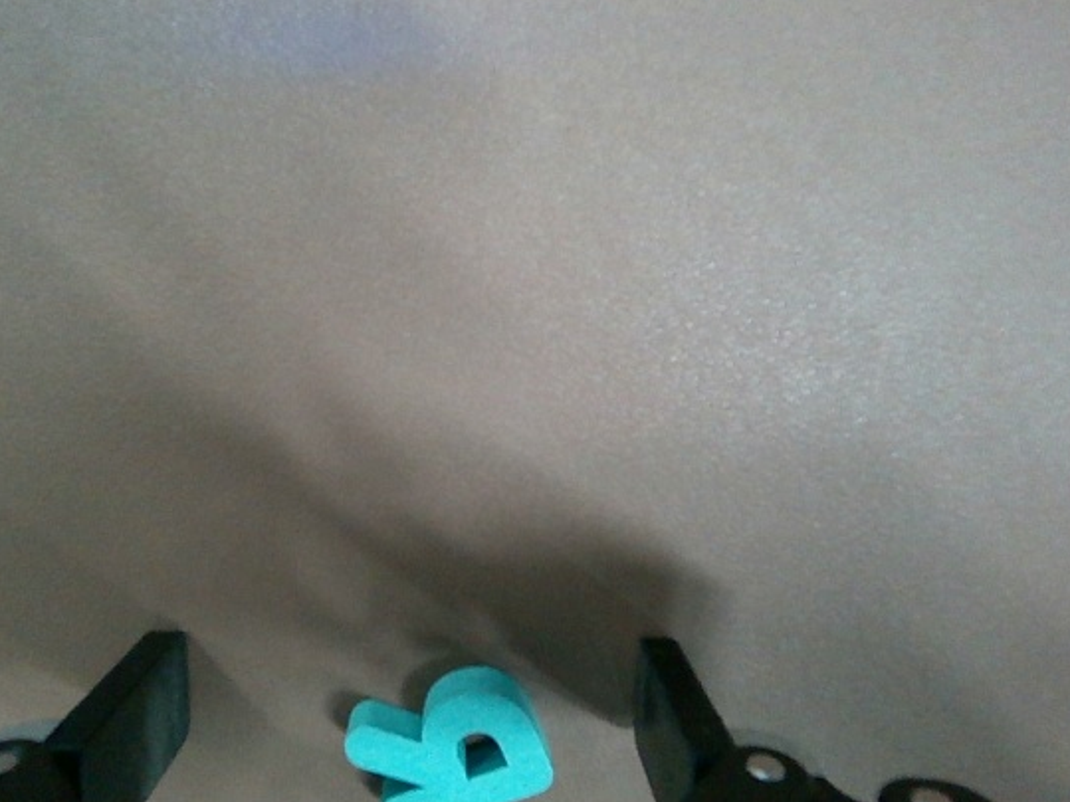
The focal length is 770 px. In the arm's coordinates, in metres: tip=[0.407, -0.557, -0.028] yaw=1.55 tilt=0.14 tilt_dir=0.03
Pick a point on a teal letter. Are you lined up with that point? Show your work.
Teal letter: pixel (452, 751)
Where the gripper would land: (415, 676)
Offset right in the image ≈ 0.008 m
Offset up in the image ≈ 0.001 m
Image right, in the arm's axes = (cos(yaw), sin(yaw)) = (cos(1.55), sin(1.55)) = (0.021, 1.000)
Image up, in the arm's axes = (-sin(yaw), cos(yaw)) = (-1.000, 0.021)
Move = offset right * image right + offset up * image up = 0.008 * (0.021, 1.000) + 0.001 * (-1.000, 0.021) = (-0.001, 0.008) m
Target = tip + move = (0.407, -0.557) + (-0.001, 0.008) = (0.406, -0.549) m
Distance to move = sqrt((-0.001)^2 + 0.008^2) = 0.008 m
Lined up (within 0.02 m)? 0.008 < 0.02, so yes
